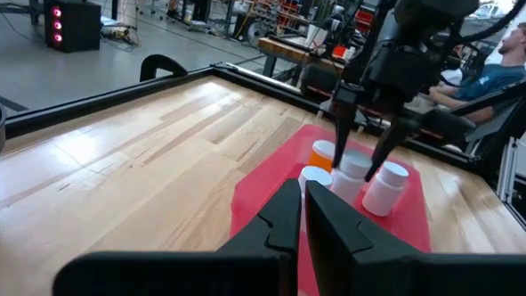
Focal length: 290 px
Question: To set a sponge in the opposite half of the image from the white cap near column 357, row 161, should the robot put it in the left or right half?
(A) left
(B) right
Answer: (A)

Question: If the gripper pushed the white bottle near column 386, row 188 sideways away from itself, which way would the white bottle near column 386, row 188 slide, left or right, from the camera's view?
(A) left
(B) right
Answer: (B)

